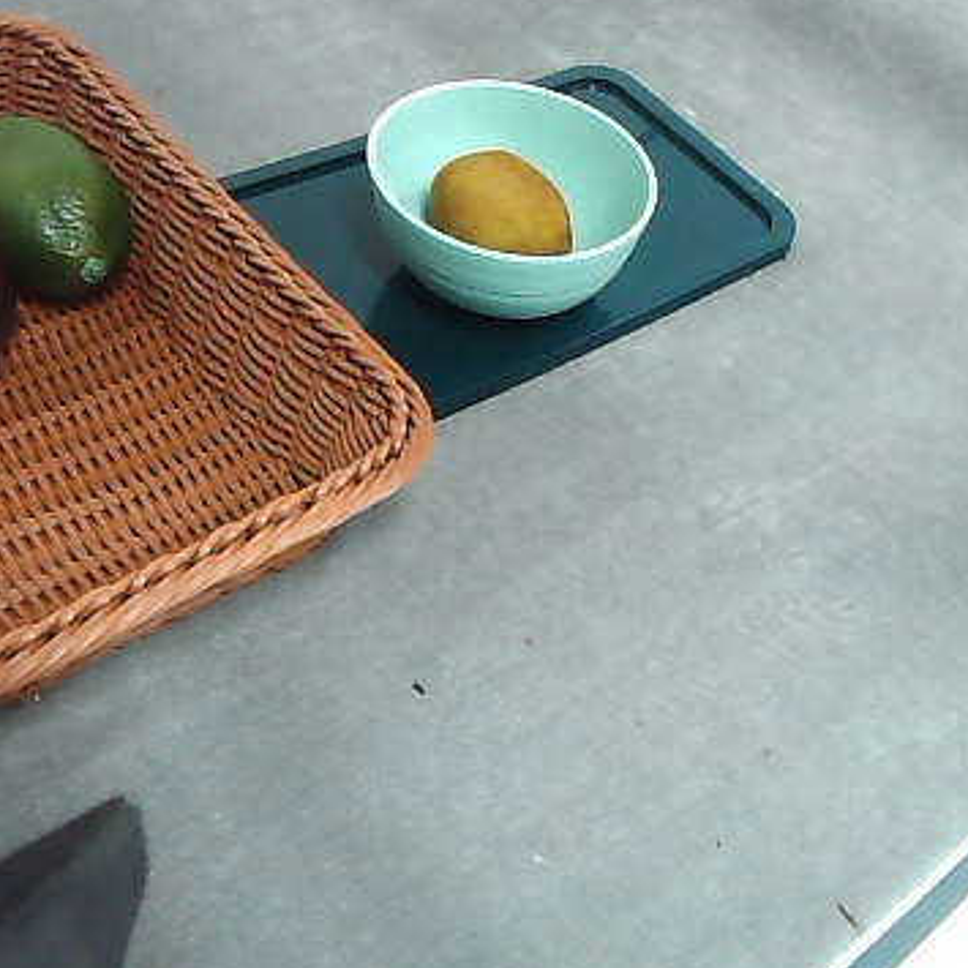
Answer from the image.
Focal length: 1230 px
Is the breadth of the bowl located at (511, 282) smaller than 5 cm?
no
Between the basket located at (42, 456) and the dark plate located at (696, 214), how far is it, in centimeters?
32.5
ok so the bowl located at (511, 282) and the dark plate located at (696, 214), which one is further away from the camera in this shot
dark plate
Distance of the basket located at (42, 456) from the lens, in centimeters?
44.1
